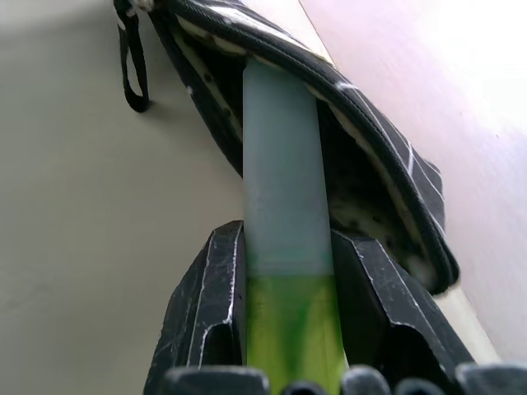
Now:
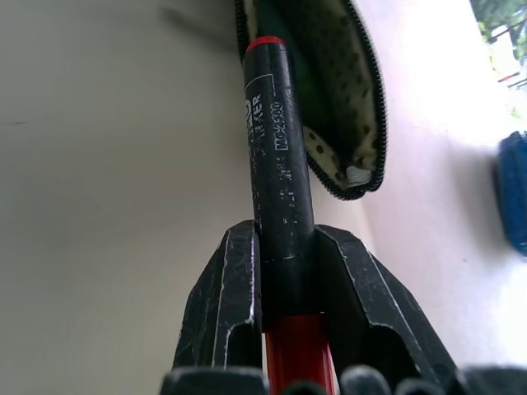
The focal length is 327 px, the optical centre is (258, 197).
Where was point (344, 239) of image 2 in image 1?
on the gripper
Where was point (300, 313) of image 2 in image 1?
moved
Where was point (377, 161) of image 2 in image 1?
moved
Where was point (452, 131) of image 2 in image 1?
out of view
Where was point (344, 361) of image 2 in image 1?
on the gripper
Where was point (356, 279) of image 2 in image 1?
on the gripper
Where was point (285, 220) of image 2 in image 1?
moved
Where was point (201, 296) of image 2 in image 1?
on the gripper
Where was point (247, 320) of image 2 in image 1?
on the gripper
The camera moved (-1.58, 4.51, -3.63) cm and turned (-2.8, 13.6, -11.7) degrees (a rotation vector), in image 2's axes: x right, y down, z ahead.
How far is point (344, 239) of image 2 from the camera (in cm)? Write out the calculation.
Same point in image 1: it moves with the camera, so can't triangulate
Estimated depth ≈ 8.0 cm
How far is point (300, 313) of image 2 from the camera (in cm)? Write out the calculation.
Same point in image 1: it moved, so can't triangulate
Estimated depth ≈ 8.0 cm
